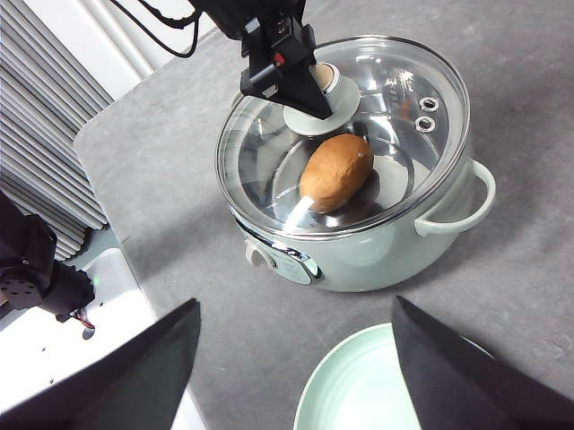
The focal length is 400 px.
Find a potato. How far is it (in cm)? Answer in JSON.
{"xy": [337, 173], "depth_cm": 40.2}
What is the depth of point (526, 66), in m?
0.517
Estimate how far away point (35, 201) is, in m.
1.482
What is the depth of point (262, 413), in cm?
40.5
